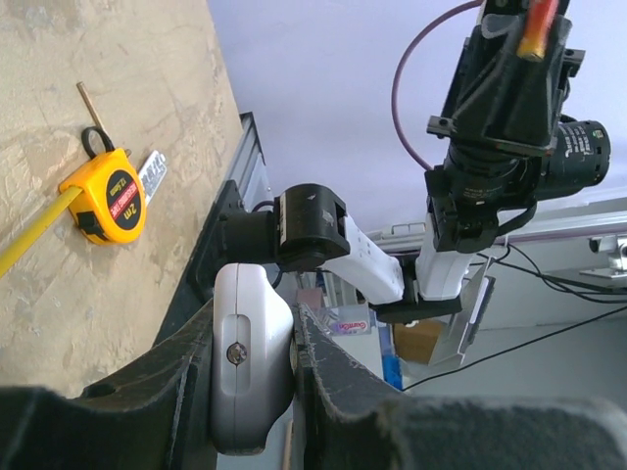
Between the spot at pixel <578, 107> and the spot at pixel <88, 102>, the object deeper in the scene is the spot at pixel <578, 107>.
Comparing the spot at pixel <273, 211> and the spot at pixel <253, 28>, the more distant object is the spot at pixel <253, 28>.
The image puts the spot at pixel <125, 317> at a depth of 0.287 m.
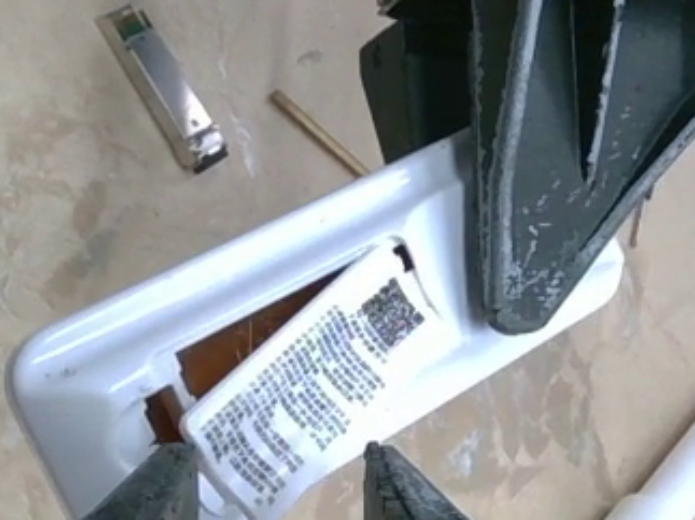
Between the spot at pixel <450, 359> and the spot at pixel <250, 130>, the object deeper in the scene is the spot at pixel <250, 130>.
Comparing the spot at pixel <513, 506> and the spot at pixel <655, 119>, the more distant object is the spot at pixel <513, 506>.
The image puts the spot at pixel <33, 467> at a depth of 0.261 m.
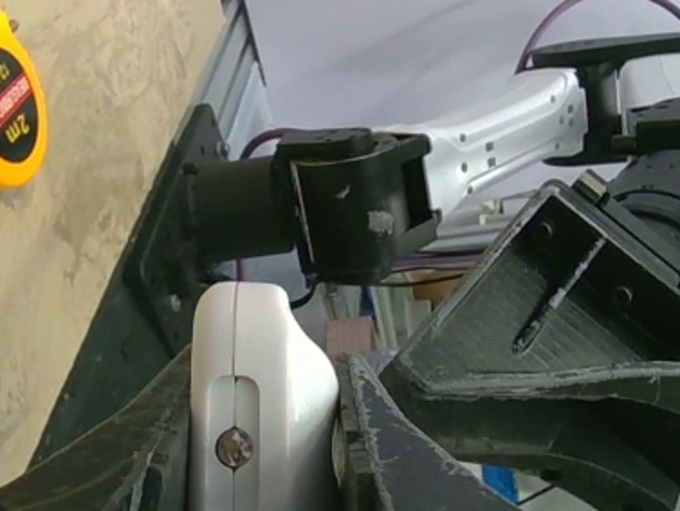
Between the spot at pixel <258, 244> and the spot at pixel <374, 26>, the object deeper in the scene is the spot at pixel <374, 26>.
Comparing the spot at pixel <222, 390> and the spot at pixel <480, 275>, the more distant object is the spot at pixel <480, 275>.
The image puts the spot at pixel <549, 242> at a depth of 0.237 m.
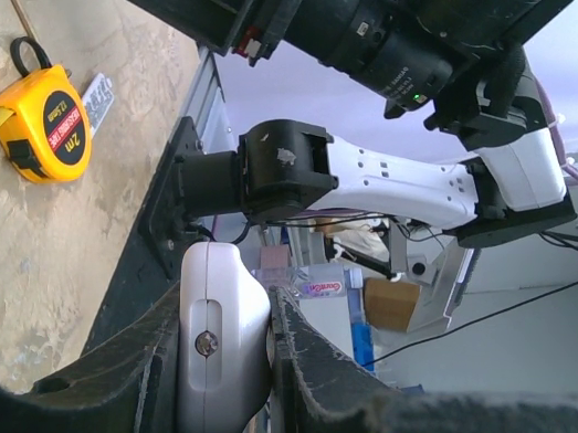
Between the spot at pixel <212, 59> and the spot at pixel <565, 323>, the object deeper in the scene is the spot at pixel <565, 323>.
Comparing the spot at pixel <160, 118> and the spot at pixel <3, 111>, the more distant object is the spot at pixel <160, 118>.
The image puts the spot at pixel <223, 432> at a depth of 0.096 m.
